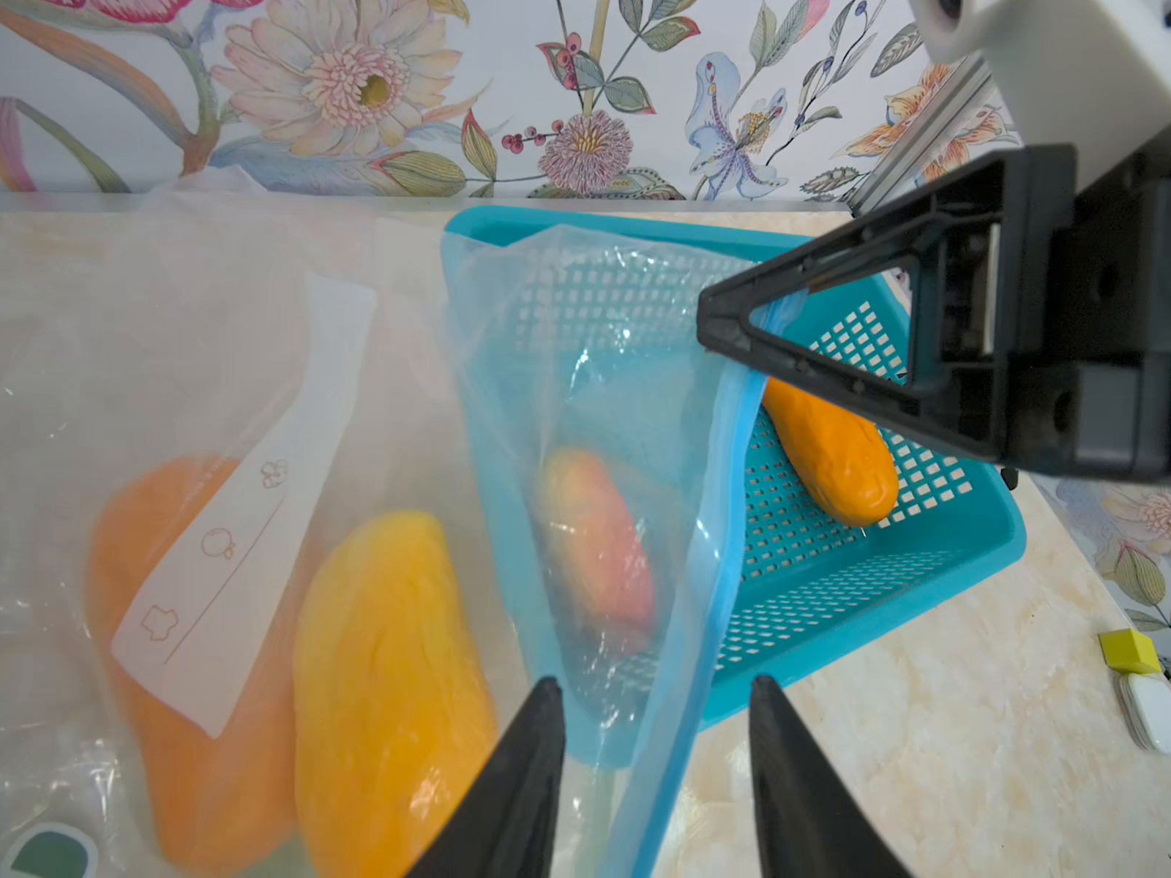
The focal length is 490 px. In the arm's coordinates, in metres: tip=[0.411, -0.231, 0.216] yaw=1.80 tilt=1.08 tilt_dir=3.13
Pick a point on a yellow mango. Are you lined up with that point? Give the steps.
Yellow mango: at (404, 788)
Spot straight below the gripper: (499, 739)
Gap right in the picture: about -0.041 m
Gap up in the picture: about -0.015 m
Picture right, in the arm's axes = (cos(yaw), sin(yaw)) = (cos(1.80), sin(1.80)) = (-0.227, 0.974)
Picture up, in the arm's axes = (-sin(yaw), cos(yaw)) = (-0.974, -0.227)
Move = gap right * picture right + gap up * picture up = -0.041 * (-0.227, 0.974) + (-0.015) * (-0.974, -0.227) = (0.024, -0.037) m
Goal = tip + move = (0.411, -0.231) + (0.024, -0.037) = (0.435, -0.268) m
Distance to move = sqrt(0.024^2 + (-0.037)^2) = 0.044 m
Lined up (within 0.02 m)? 0.044 >= 0.02, so no
